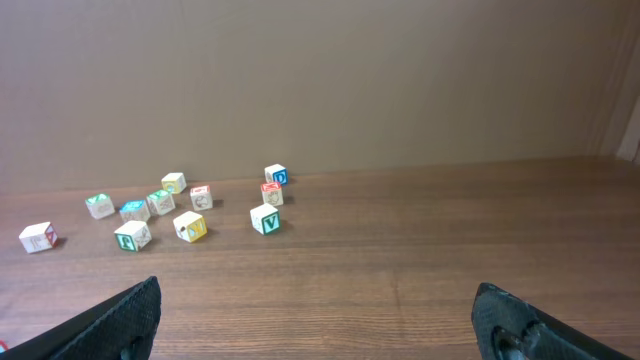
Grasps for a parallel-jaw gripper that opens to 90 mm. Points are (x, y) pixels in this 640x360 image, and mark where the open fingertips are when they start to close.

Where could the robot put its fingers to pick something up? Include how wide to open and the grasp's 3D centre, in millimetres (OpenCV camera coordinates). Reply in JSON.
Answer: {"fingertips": [[170, 238], [212, 224]], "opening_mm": 60, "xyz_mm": [-179, 75, 464]}

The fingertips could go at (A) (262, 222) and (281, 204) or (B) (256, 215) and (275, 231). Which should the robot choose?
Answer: B

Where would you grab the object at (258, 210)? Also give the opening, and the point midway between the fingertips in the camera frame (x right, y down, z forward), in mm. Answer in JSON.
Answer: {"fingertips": [[249, 230], [281, 216]], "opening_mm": 53, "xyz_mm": [-73, 64, 466]}

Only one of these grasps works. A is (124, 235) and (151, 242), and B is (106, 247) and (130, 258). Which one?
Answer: A

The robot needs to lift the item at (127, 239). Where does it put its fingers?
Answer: [[118, 256], [154, 226]]

